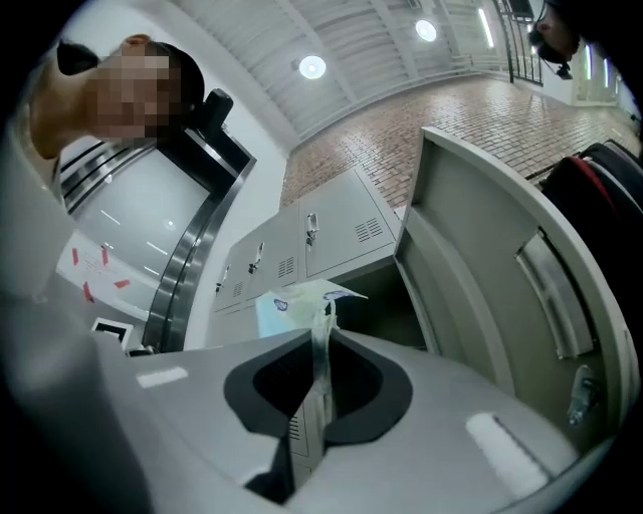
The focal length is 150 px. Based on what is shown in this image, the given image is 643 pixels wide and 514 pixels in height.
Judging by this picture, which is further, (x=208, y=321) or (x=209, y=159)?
(x=209, y=159)

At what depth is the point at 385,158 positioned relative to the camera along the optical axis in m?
1.135

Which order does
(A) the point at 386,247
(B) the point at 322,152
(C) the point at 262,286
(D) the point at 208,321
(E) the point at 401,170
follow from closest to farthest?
(A) the point at 386,247, (C) the point at 262,286, (D) the point at 208,321, (E) the point at 401,170, (B) the point at 322,152

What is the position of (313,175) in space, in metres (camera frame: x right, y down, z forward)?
(-0.105, -0.960, 1.694)

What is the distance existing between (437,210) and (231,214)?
4.182ft

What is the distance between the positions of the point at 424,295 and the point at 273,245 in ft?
1.791

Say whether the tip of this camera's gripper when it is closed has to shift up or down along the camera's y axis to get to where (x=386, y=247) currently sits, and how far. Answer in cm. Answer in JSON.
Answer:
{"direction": "up", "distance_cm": 7.1}

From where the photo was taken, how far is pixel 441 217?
0.159m

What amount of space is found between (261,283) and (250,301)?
79 mm

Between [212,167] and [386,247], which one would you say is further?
[212,167]

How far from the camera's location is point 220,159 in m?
1.083

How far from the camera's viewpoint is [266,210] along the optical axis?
1.530m

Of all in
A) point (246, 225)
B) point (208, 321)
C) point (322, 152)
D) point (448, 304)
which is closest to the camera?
point (448, 304)

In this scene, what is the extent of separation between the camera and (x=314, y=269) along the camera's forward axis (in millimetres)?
421

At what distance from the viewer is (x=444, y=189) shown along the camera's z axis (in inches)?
5.43

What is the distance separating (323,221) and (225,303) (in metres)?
0.565

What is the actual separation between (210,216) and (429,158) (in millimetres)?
1421

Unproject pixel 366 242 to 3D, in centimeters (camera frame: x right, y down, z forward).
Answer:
(11.0, -3.2, 37.4)

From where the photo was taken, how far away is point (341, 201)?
51.1 cm

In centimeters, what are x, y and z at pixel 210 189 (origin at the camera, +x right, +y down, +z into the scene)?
(-102.5, -60.3, 113.6)

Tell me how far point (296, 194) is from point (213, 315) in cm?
148.7

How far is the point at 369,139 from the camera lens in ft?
4.760

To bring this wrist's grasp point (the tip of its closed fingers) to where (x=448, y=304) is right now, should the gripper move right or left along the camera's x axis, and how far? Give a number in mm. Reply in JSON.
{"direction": "right", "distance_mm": 163}

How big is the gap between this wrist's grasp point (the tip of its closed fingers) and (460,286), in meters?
0.157

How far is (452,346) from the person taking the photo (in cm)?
15.8

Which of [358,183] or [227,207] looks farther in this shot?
[227,207]

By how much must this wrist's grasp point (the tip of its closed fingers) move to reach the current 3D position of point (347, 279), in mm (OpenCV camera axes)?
(68, 8, 267)
